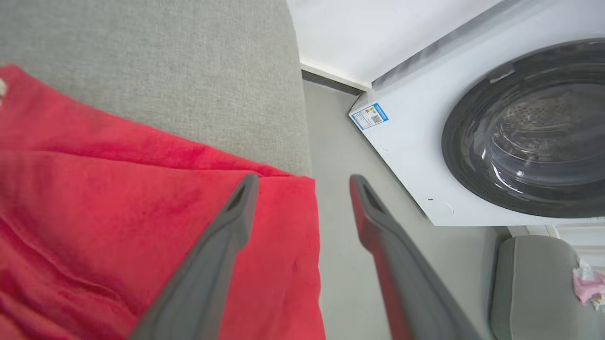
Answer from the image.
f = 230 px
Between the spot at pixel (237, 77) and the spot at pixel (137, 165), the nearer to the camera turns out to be the spot at pixel (137, 165).
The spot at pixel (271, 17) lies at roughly 26 cm from the camera.
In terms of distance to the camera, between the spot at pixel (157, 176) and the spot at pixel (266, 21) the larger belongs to the spot at pixel (266, 21).
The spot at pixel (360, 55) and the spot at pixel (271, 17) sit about 46 cm from each other.
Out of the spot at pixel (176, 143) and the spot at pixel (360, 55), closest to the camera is the spot at pixel (176, 143).
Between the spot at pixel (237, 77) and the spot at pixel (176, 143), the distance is 9 cm.
